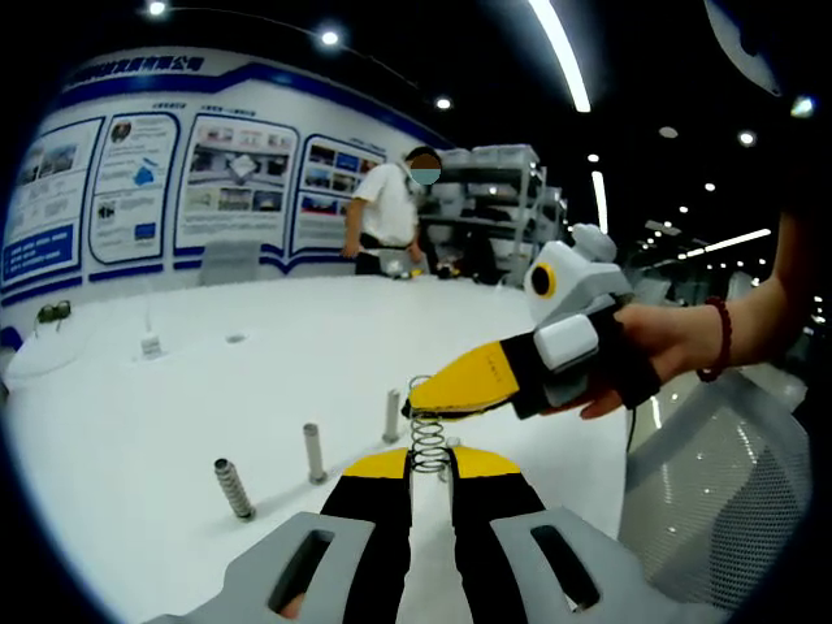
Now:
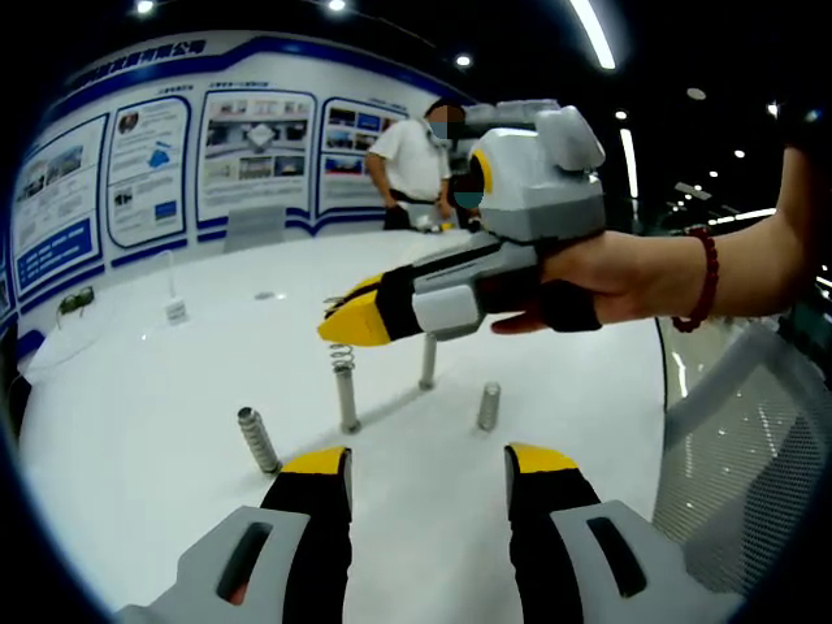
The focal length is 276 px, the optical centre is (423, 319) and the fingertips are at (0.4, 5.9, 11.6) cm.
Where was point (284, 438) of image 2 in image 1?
[255, 489]
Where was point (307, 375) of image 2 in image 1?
[277, 427]
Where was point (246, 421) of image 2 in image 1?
[222, 472]
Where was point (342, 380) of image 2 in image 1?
[309, 437]
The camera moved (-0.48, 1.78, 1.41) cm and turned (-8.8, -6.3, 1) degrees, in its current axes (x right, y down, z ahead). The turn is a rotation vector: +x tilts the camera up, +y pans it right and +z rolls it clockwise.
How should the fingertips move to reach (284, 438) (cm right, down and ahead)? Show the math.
Same point in image 1: (255, 489)
Lens distortion: too large to triangulate
Estimated depth ≈ 18.4 cm
Right of the camera ≈ -11.0 cm
Down from the camera ≈ 9.5 cm
From the fingertips = (right, down, depth) - fingertips = (-11.0, 9.5, 18.4) - (0.4, 5.9, 11.6) = (-11.4, 3.6, 6.8) cm
Between the fingers? no
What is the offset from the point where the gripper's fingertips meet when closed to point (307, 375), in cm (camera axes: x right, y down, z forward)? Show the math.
Same point in image 1: (277, 427)
Lens distortion: too large to triangulate
Estimated depth ≈ 26.3 cm
Right of the camera ≈ -11.9 cm
Down from the camera ≈ 5.8 cm
From the fingertips = (right, down, depth) - fingertips = (-11.9, 5.8, 26.3) - (0.4, 5.9, 11.6) = (-12.3, -0.1, 14.7) cm
Between the fingers? no
